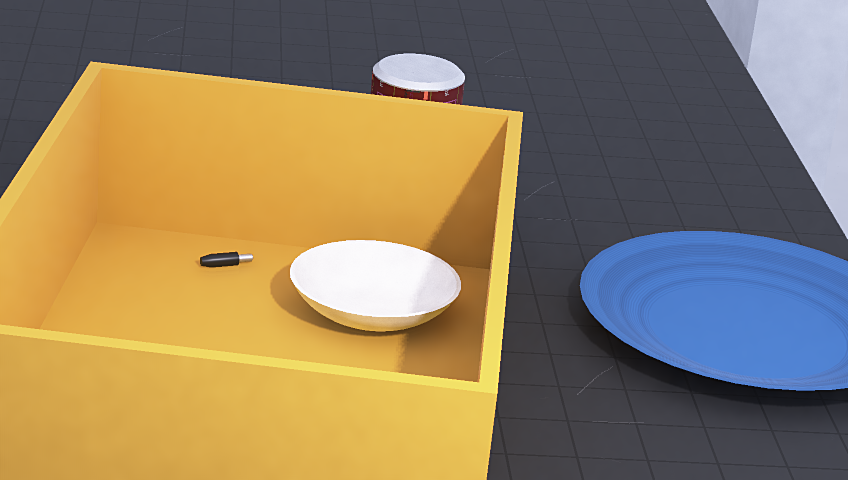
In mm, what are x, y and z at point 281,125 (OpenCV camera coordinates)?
(-98, -79, 1426)

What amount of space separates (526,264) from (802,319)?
0.650 ft

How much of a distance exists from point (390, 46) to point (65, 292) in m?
0.58

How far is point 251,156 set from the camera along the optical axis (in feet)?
4.72

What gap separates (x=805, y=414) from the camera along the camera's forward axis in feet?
4.32

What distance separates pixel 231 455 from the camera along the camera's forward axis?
3.555ft

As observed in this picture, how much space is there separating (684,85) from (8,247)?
812 millimetres

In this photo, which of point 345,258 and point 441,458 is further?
point 345,258

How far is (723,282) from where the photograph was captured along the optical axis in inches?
57.94

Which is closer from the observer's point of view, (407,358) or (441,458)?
(441,458)

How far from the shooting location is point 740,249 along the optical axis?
149.6 cm

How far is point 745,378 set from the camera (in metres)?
1.34

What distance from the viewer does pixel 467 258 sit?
1.46m

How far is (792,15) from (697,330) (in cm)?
104.4

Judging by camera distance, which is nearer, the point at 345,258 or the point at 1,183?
the point at 345,258

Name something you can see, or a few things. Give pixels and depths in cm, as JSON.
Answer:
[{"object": "bowl", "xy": [375, 284], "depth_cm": 141.0}, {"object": "plug", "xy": [224, 259], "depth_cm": 141.7}]

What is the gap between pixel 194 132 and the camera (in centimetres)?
143.3

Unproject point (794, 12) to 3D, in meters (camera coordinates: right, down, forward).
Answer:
(0.424, -0.260, 2.366)
